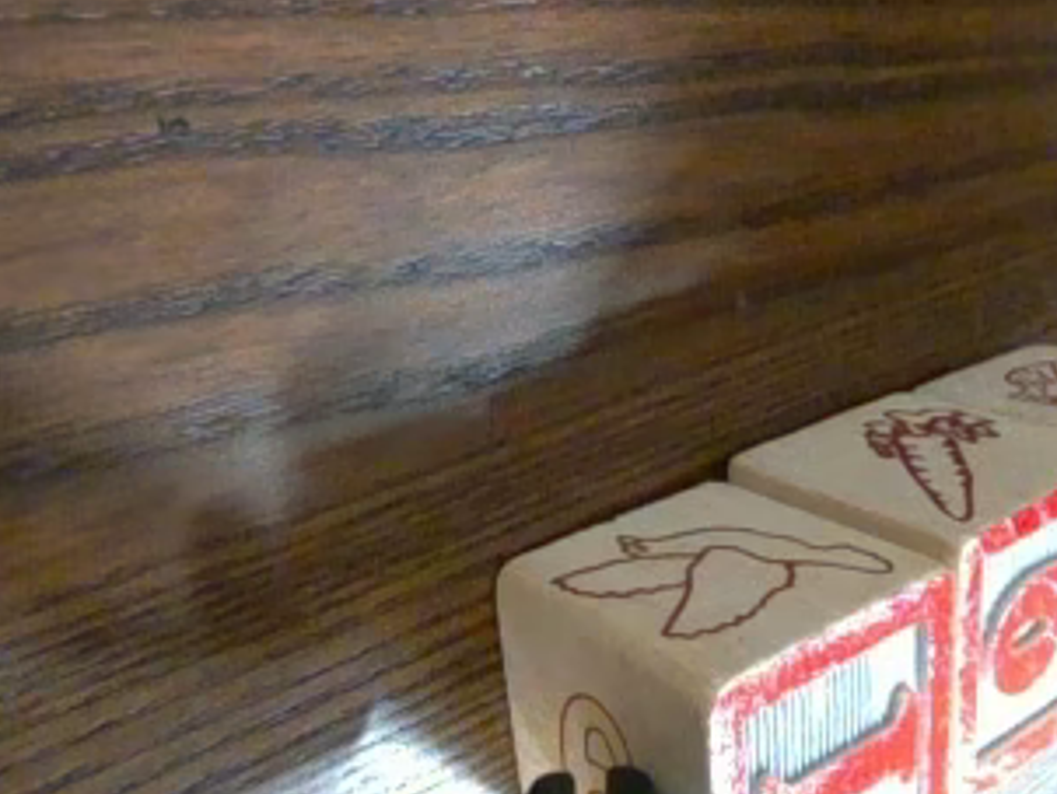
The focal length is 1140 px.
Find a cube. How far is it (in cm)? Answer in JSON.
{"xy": [719, 631], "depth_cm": 9.4}
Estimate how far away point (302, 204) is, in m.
0.090
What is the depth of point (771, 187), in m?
0.123
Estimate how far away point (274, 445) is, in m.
0.092
